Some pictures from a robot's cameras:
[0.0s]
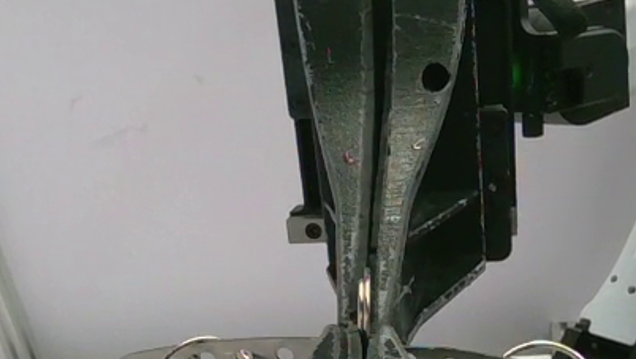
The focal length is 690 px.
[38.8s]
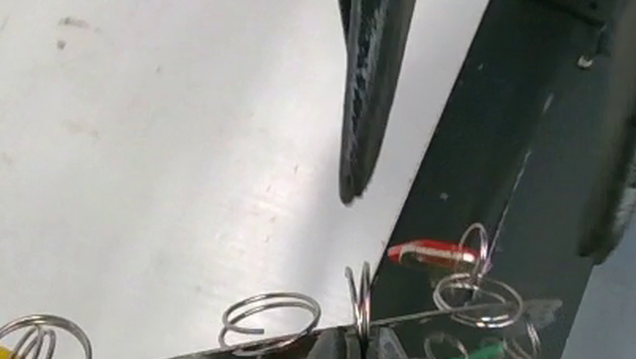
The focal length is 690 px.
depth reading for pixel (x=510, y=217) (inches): 16.7
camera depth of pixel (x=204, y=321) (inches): 15.6
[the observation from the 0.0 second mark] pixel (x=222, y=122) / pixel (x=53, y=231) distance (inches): 11.4
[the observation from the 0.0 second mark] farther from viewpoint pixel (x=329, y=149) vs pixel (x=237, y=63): pixel (x=237, y=63)
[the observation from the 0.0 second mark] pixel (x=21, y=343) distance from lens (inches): 38.0
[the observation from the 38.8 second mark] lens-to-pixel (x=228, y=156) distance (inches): 16.7
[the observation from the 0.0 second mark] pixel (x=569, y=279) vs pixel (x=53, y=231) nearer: pixel (x=569, y=279)
